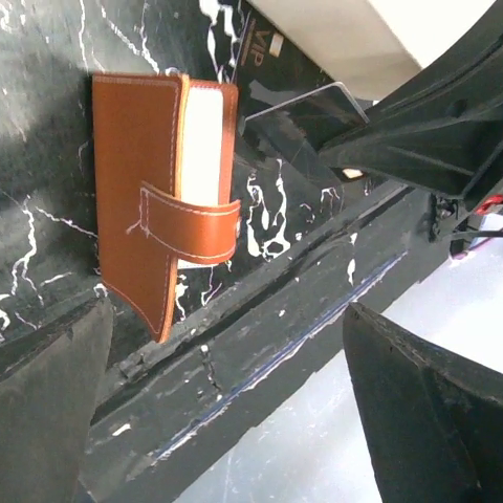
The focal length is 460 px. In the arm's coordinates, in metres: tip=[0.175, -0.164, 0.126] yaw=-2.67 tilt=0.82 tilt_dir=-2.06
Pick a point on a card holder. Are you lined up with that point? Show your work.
Card holder: pixel (163, 115)
Going straight down, the gripper lands at: (77, 217)
Offset right in the picture ≈ 0.016 m
Offset up in the picture ≈ 0.055 m
Picture right, in the arm's axes = (cos(yaw), sin(yaw)) = (cos(-2.67), sin(-2.67)) = (-0.891, -0.454)
Picture up, in the arm's axes = (-sin(yaw), cos(yaw)) = (0.454, -0.891)
Move = offset right × picture right + offset up × picture up = 0.016 × (-0.891, -0.454) + 0.055 × (0.454, -0.891) = (0.011, -0.056) m
Goal = tip + move = (0.175, -0.164) + (0.011, -0.056) = (0.186, -0.220) m
Length of the move = √(0.011² + (-0.056)²) = 0.057 m
Lined up (within 0.02 m)? 0.057 ≥ 0.02, so no
